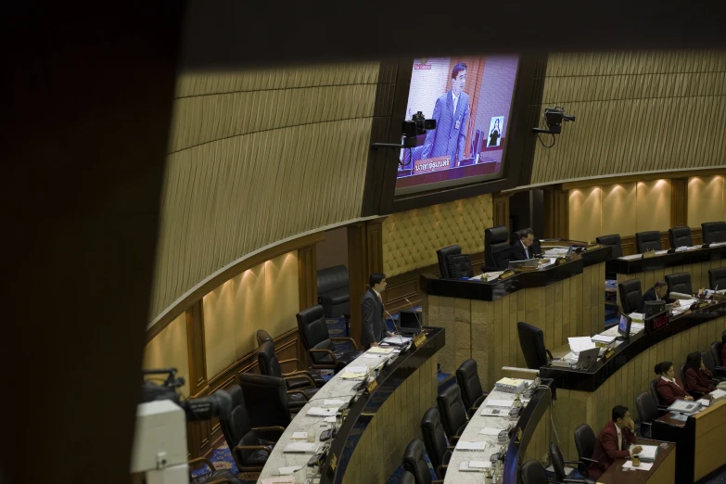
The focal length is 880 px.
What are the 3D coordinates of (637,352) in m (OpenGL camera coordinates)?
(2.65, -1.07, -8.46)

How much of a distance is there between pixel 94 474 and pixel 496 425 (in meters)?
5.88

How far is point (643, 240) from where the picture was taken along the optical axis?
500 inches

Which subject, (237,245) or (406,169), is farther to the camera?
(406,169)

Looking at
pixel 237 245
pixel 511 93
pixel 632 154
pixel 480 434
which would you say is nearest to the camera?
pixel 480 434

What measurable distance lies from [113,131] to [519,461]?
17.5ft

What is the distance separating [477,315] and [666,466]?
9.63 ft

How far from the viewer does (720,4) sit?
659 millimetres

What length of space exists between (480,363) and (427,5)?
28.8 ft

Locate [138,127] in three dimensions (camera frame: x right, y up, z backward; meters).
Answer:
(-0.19, 0.09, -0.73)

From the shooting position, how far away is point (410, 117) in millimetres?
10305

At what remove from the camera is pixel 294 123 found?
27.6ft

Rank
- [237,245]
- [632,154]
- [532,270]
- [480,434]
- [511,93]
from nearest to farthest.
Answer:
1. [480,434]
2. [237,245]
3. [532,270]
4. [511,93]
5. [632,154]

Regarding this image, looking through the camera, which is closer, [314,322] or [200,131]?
[200,131]

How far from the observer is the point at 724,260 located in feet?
40.0

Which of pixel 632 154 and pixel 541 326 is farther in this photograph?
pixel 632 154

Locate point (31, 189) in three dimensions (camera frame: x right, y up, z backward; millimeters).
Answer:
(-268, 42, -709)

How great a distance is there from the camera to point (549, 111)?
1230 cm

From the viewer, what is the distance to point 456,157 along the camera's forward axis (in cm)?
1152

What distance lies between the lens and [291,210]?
28.9ft

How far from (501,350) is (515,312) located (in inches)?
17.9

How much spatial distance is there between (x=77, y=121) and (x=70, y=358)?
0.23 metres

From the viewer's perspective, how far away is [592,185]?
47.6 ft
